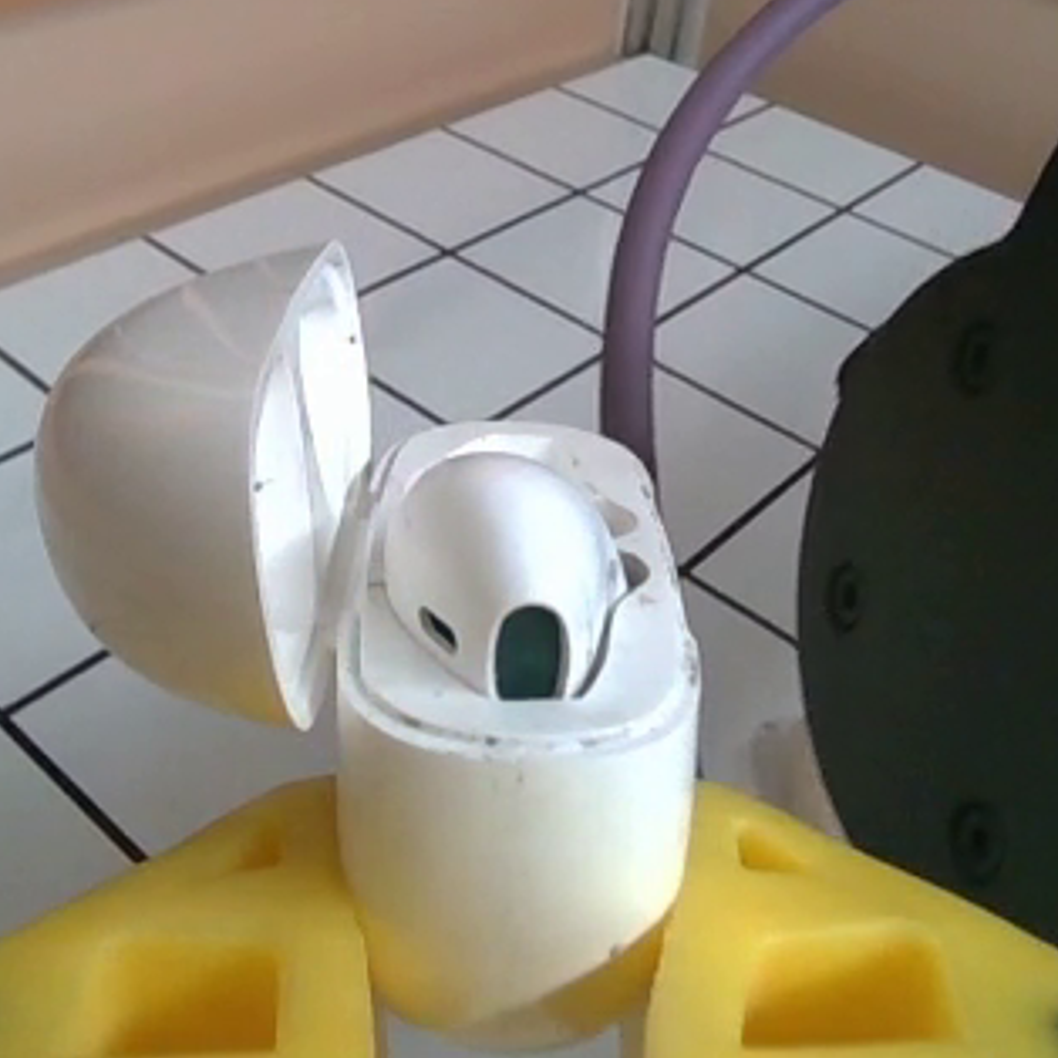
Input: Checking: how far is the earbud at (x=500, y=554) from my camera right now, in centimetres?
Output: 7.1 cm
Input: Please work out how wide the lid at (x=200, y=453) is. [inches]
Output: 0.7 in
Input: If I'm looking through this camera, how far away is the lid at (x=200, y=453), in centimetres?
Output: 6.7 cm
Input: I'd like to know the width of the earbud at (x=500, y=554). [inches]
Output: 0.5 in
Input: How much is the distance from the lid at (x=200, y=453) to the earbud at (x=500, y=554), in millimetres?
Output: 17 mm
